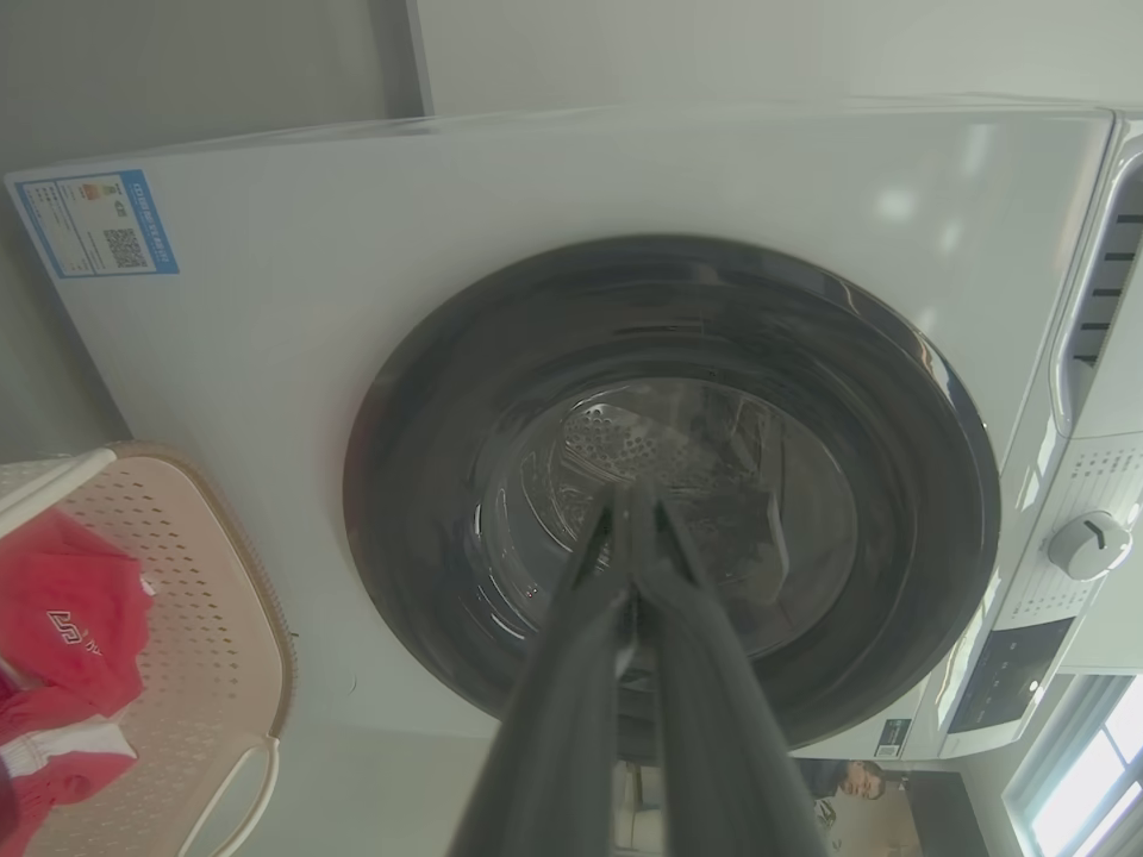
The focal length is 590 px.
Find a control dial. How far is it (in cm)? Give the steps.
Pixel: (1088, 545)
Opposite edges: (1064, 571), (1115, 520)
Size in the image = sqrt((1115 - 1064)**2 + (571 - 520)**2) = 72 px
True size ~ 5.5 cm
Depth = focal length * true size / size in the image = 590 * 5.5 / 72 = 45.1 cm
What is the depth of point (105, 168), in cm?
37.0
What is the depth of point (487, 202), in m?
0.359
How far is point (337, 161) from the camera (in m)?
0.356
